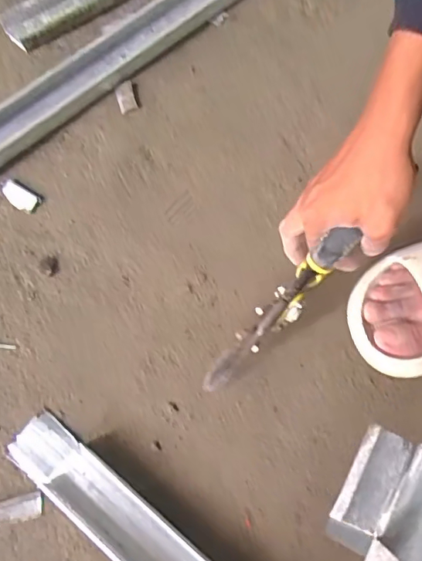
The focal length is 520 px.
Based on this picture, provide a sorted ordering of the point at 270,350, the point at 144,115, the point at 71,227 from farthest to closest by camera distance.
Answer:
the point at 144,115, the point at 71,227, the point at 270,350

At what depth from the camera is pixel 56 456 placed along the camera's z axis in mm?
431

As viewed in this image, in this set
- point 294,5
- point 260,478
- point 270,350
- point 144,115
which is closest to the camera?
point 260,478

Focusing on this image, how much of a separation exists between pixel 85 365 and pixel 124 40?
38.4 centimetres

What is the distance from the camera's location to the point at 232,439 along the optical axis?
0.443m

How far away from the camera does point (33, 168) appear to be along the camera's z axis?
0.555 metres

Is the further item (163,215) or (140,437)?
(163,215)

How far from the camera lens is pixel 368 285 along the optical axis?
47.8 centimetres

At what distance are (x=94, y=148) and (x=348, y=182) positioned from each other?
298 millimetres

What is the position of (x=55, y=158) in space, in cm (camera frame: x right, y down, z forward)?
(-16.6, -12.9, 56.3)

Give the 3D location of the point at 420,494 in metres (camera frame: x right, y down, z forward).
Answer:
(0.081, 0.082, 0.191)

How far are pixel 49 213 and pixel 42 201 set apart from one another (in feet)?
0.052

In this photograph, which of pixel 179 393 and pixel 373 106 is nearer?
pixel 373 106

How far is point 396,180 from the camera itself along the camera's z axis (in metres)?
0.371

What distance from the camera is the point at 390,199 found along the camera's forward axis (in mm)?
374

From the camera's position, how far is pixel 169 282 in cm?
50.7

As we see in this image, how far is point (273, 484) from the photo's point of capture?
0.427 metres

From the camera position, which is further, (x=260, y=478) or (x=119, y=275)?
(x=119, y=275)

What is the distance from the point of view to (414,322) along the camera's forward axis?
45.1 centimetres

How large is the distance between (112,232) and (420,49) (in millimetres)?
312

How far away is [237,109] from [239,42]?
98 millimetres

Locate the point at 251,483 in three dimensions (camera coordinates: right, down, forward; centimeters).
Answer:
(3.5, 17.4, 42.6)

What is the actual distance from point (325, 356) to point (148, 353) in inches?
6.53
